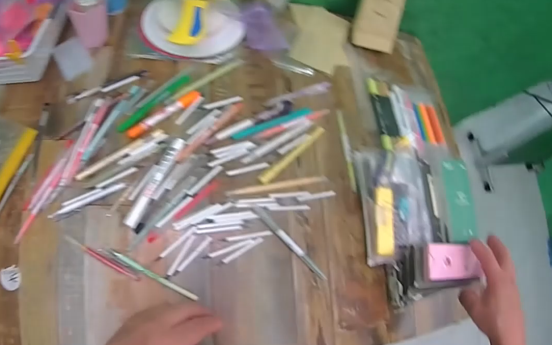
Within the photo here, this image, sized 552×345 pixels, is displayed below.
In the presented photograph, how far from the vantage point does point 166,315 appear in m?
0.294

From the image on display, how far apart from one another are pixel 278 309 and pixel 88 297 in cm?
26.2

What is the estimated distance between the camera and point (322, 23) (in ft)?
2.072

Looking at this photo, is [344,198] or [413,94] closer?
[344,198]

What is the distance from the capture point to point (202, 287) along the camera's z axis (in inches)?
15.69

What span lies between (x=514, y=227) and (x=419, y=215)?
179.8 centimetres

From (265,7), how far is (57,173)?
1.596 ft

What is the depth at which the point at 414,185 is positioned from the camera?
1.617ft

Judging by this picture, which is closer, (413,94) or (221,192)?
(221,192)

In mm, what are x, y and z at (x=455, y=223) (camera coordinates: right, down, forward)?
(297, 83, 464)

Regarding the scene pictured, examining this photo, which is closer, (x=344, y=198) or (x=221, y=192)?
(x=221, y=192)

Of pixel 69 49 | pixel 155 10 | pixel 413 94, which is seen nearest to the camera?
pixel 69 49

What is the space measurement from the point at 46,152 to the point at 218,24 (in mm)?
367

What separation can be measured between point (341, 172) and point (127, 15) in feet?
1.624

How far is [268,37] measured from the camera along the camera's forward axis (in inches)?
22.68

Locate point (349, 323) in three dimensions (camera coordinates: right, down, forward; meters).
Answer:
(0.110, 0.223, 0.429)

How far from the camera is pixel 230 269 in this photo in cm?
41.8

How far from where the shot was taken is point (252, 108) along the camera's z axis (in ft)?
1.716

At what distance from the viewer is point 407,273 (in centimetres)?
42.3

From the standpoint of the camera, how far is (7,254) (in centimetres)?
32.5

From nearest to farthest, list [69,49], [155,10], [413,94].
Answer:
[69,49] < [155,10] < [413,94]

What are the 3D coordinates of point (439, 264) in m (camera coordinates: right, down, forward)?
(0.233, 0.130, 0.400)

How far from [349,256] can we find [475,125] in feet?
6.408
